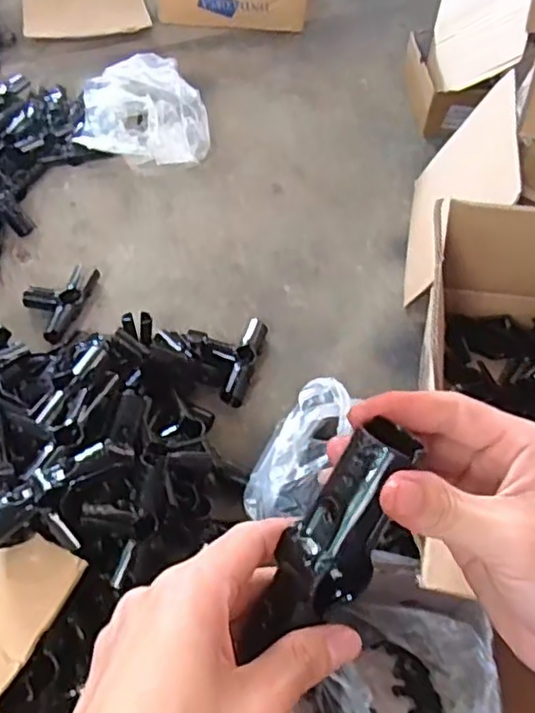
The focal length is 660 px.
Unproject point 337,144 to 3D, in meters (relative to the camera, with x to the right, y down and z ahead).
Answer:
(0.136, -0.413, 1.275)

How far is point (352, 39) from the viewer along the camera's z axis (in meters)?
1.504

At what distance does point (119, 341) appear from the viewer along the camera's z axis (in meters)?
0.876

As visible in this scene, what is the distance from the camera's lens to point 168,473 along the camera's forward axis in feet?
2.260

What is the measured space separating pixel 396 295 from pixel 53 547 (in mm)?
642

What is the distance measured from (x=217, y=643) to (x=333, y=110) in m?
1.255

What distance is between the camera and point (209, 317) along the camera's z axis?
3.247ft

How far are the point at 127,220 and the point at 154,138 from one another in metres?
0.177

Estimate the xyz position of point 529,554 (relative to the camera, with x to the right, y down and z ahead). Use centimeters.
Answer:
(10.1, 7.6, 25.7)

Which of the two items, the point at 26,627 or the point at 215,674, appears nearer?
the point at 215,674

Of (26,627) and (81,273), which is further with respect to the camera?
(81,273)

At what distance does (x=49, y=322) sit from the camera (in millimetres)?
939

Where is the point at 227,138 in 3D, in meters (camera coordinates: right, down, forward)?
(-0.076, -0.412, 1.235)

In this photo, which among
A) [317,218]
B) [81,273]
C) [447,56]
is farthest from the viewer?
[447,56]

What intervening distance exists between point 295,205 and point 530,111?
41.7 centimetres

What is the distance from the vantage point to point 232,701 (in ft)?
0.765

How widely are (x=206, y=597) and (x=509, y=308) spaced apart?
2.345 ft

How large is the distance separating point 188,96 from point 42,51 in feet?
1.361

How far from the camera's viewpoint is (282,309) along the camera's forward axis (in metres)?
1.012

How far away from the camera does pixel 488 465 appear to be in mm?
302

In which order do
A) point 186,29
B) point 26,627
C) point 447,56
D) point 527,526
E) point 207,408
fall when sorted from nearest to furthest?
point 527,526 < point 26,627 < point 207,408 < point 447,56 < point 186,29

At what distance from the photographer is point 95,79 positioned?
3.879 feet

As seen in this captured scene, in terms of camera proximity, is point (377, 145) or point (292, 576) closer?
point (292, 576)
